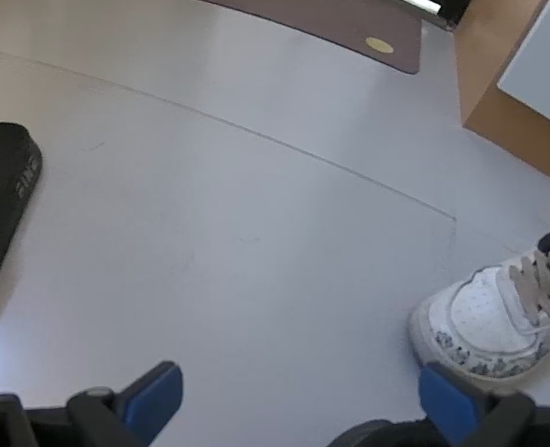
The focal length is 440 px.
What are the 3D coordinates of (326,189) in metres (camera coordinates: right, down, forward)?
(0.052, -0.035, 0.449)

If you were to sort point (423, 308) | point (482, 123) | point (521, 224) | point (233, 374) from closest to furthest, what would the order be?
point (233, 374) → point (423, 308) → point (521, 224) → point (482, 123)

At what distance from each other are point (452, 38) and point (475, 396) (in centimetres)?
101.8

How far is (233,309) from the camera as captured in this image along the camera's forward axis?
33.6 cm

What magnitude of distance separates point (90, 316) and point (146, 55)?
0.387 meters

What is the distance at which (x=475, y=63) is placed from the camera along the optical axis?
2.221 feet

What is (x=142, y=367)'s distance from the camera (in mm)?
288

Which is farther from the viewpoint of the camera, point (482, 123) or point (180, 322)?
point (482, 123)

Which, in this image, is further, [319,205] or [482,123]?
[482,123]

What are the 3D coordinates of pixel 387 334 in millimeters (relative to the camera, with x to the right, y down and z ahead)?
(95, 93, 350)

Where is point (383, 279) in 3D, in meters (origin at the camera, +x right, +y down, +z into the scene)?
(0.099, 0.051, 0.388)

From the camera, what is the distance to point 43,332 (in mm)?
286

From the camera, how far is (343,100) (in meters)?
0.577

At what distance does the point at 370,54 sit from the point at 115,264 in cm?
57.0

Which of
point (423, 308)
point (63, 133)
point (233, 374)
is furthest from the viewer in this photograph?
point (63, 133)

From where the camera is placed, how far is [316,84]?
0.588 metres

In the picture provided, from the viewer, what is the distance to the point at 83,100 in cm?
46.2

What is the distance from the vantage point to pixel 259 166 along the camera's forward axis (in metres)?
0.449

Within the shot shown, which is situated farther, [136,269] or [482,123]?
[482,123]

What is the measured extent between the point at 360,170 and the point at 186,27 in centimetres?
37.0

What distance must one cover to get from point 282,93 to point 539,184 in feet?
1.337

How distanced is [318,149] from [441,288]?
0.205m

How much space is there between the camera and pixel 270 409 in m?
0.289
